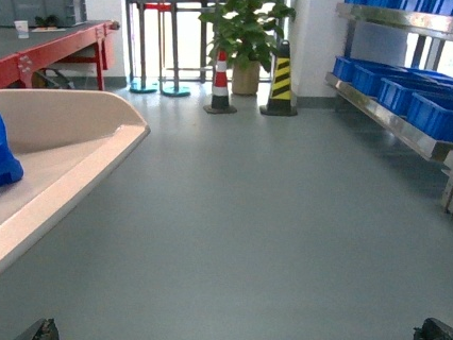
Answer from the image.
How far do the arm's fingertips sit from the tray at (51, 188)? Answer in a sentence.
Right now, the tray at (51, 188) is 16.8 cm from the gripper tips.
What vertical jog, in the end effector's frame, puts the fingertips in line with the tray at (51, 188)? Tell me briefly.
The gripper should go 2.9 cm down.
